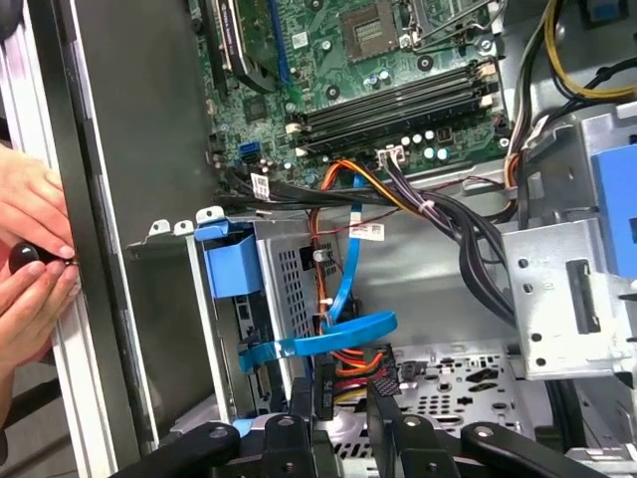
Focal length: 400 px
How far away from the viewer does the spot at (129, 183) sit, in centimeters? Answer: Looks like 24.4 cm.
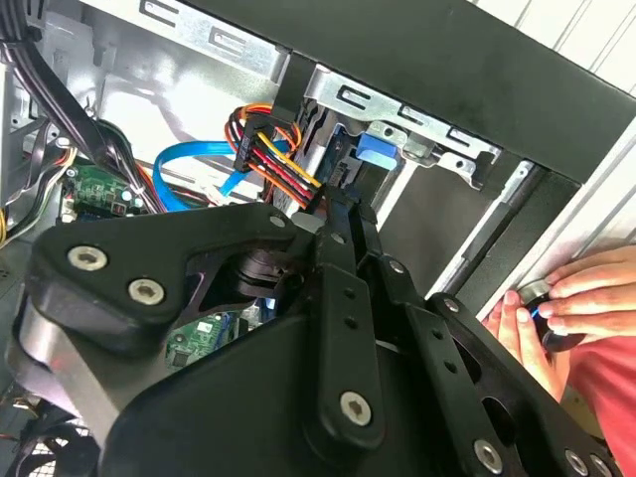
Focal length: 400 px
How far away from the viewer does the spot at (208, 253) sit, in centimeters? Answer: Looks like 8.7 cm.
